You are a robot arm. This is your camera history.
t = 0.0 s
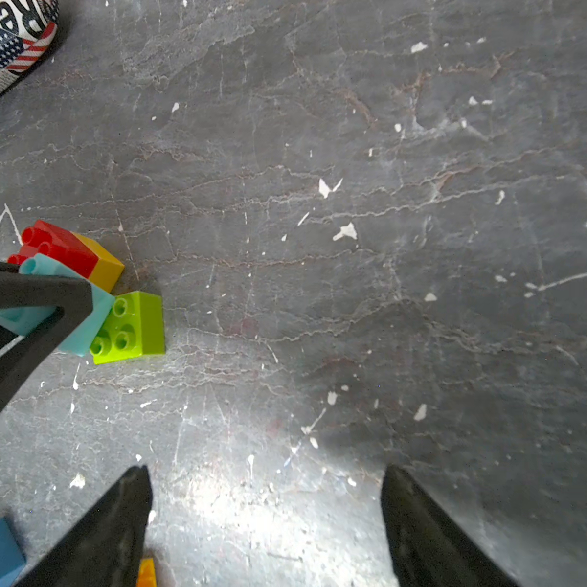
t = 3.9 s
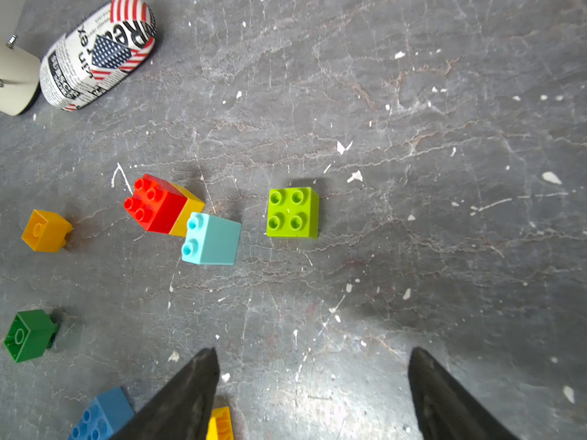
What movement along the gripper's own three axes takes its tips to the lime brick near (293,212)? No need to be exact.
Left 2 cm, up 2 cm and forward 9 cm.
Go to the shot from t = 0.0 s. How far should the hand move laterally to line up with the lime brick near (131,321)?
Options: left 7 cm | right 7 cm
left 7 cm
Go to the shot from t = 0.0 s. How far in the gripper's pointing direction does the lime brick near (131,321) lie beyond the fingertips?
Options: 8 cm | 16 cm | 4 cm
8 cm
